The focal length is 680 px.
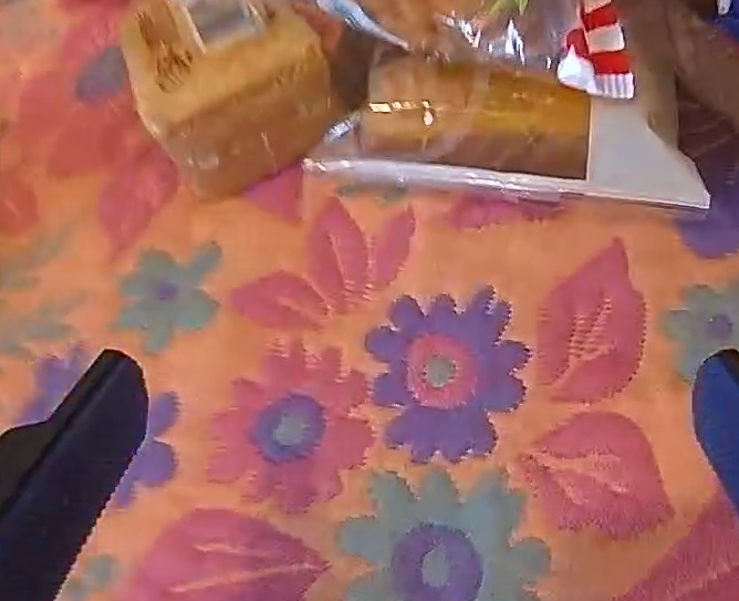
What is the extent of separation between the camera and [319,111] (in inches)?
7.85

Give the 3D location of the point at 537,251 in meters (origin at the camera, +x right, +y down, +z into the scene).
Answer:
(0.045, -0.013, 0.181)

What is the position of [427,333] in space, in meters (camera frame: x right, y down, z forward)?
(0.015, 0.009, 0.176)

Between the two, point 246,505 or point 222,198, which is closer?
point 246,505

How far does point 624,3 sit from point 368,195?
0.092 metres

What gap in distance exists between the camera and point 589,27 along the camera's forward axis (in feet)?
0.523

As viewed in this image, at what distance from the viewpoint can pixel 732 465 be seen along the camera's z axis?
9.4 centimetres

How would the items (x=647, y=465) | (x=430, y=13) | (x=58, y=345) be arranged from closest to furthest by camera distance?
(x=647, y=465)
(x=430, y=13)
(x=58, y=345)

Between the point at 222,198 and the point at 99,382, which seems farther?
the point at 222,198

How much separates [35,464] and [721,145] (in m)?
0.191

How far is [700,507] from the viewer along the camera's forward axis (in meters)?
0.138

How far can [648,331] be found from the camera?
16.2 centimetres

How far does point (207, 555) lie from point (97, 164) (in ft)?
0.483

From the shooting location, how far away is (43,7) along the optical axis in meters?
0.304

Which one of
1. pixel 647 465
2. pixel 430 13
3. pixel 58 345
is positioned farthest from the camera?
pixel 58 345

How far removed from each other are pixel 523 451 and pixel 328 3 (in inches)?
5.11

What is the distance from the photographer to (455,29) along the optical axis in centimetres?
16.7

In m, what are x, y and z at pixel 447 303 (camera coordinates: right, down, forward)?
(0.020, 0.001, 0.180)

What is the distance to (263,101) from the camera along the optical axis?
0.624 ft

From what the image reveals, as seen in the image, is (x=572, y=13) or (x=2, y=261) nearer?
(x=572, y=13)

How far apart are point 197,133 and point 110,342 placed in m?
0.067

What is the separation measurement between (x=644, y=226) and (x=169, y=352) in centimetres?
13.6

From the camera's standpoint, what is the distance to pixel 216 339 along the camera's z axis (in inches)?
7.41
